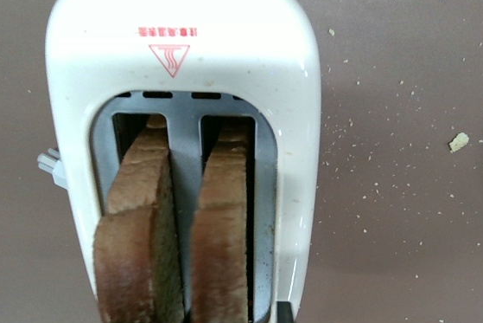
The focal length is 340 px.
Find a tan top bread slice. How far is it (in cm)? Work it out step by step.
Position in the image: (219, 284)
Edge pixels: (192, 262), (245, 262)
Apparent span = 245 - 192 = 53 px
Physical span ≈ 1.8 cm
Distance = focal length * physical span / apparent span = 340 * 1.8 / 53 = 11.5 cm
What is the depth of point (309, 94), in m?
0.15
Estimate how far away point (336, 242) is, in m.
0.36
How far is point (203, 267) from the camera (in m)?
0.11
